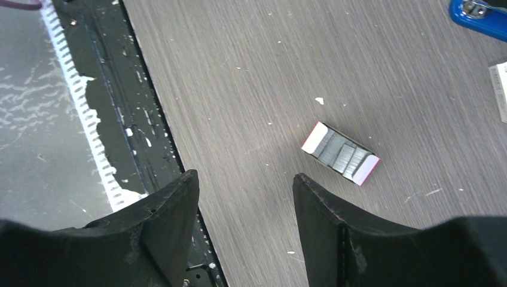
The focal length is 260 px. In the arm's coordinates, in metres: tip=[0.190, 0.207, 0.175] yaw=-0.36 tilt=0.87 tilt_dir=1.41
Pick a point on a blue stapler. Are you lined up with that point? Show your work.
Blue stapler: pixel (479, 15)
Going straight down, the gripper lands at: (279, 157)
Gap right in the picture ≈ 0.190 m
Gap up in the picture ≈ 0.138 m
Picture right, in the arm's axes = (cos(yaw), sin(yaw)) = (cos(-0.36), sin(-0.36)) = (0.936, -0.352)
Picture up, in the arm's axes = (-sin(yaw), cos(yaw)) = (0.352, 0.936)
Move = gap right × picture right + gap up × picture up = 0.190 × (0.936, -0.352) + 0.138 × (0.352, 0.936) = (0.226, 0.062) m
Target = tip + move = (0.190, 0.207) + (0.226, 0.062) = (0.416, 0.269) m
Distance to move = √(0.226² + 0.062²) = 0.234 m
Lined up (within 0.02 m)? 0.234 ≥ 0.02, so no
